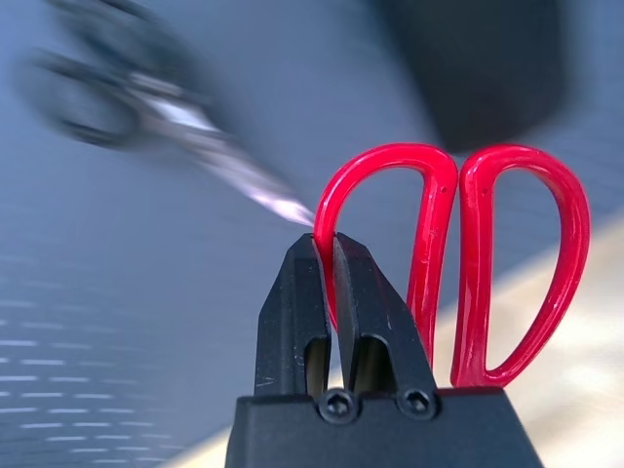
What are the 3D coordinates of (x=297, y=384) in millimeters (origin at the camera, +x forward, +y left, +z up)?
(74, 2, -29)

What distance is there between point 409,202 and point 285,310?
0.191m

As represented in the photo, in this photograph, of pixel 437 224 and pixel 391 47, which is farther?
pixel 391 47

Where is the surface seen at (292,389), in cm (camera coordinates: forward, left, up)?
(7.3, 0.4, -2.9)

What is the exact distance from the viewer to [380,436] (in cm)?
6.0

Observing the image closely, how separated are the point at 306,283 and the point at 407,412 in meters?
0.043

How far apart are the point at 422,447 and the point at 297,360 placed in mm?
29

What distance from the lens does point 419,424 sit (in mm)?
62

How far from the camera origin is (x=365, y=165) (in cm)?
12.5

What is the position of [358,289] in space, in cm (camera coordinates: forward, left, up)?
(9.9, -1.2, -1.3)

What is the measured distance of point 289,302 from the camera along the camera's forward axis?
9.4cm

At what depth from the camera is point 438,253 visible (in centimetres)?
12.9

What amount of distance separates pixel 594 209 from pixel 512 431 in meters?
0.276

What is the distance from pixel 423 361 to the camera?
0.078m

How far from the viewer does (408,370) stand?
77 millimetres

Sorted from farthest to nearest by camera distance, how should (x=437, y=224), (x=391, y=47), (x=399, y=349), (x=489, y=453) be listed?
(x=391, y=47)
(x=437, y=224)
(x=399, y=349)
(x=489, y=453)

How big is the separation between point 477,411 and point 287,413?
0.105ft

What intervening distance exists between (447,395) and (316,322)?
31 millimetres

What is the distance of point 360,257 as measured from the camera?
113mm

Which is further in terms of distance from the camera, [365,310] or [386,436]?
[365,310]

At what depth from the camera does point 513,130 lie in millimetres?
243

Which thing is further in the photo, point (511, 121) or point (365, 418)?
point (511, 121)

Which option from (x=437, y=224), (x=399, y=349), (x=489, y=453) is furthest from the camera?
(x=437, y=224)
